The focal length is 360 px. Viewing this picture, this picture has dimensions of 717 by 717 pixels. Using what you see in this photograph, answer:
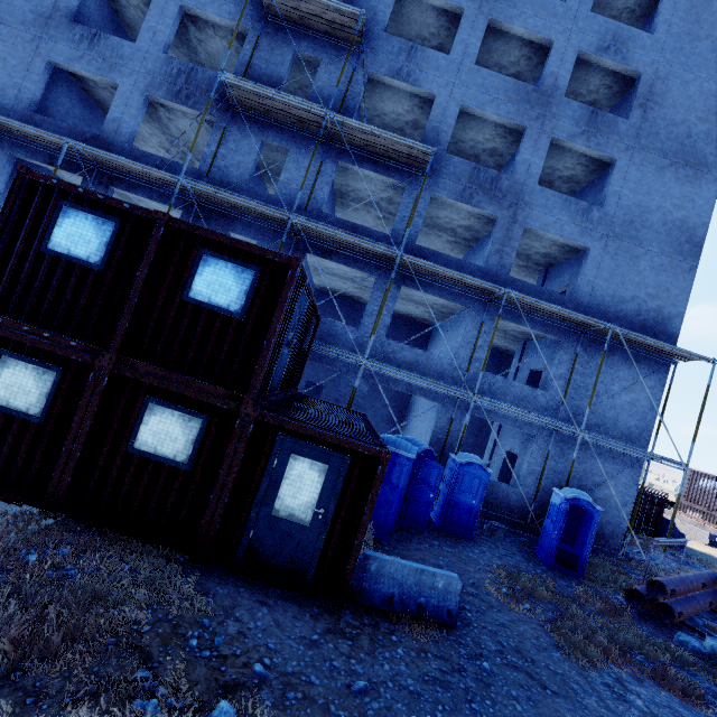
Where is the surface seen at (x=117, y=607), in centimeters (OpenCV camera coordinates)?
(-298, 307, 442)

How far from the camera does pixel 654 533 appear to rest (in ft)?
69.5

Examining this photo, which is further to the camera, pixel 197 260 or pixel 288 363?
pixel 288 363

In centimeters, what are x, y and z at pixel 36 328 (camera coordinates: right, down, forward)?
(-526, -48, 586)

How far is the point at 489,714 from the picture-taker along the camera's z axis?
4664 mm

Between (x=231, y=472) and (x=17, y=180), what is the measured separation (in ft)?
19.7

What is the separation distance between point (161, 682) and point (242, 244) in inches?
227

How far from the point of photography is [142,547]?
18.7 ft

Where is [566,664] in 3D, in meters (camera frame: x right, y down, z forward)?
(3.65, 5.38, 6.29)

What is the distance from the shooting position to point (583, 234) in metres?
14.7

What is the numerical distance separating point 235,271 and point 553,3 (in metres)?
19.3

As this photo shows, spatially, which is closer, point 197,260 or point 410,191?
point 197,260

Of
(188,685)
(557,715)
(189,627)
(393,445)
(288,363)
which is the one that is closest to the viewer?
(188,685)

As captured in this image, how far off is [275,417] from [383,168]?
40.7 feet

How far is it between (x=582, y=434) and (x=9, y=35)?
26.4 metres

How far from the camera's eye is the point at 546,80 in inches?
591

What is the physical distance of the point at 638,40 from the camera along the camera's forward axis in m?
15.3

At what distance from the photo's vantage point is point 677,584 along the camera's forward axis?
1006 cm

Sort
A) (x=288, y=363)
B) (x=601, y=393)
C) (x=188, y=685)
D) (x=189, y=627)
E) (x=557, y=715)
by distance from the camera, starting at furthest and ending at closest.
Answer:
(x=601, y=393), (x=288, y=363), (x=557, y=715), (x=189, y=627), (x=188, y=685)

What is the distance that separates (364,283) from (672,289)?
13025 millimetres

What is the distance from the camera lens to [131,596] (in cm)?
454

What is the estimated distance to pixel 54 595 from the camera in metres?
4.29

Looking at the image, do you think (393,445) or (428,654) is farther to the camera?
(393,445)
